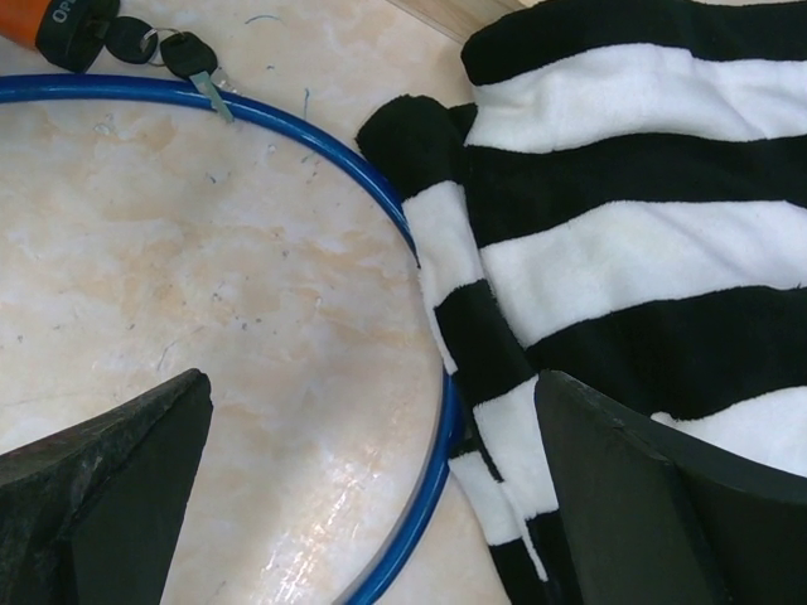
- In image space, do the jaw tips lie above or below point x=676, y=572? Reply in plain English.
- In the camera image, the jaw tips are above point x=676, y=572.
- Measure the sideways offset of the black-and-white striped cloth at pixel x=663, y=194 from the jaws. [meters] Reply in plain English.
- Close to 0.148 m right.
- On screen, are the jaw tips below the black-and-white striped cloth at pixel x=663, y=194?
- Yes.
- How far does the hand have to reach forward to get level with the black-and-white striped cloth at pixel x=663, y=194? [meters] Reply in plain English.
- 0.148 m.
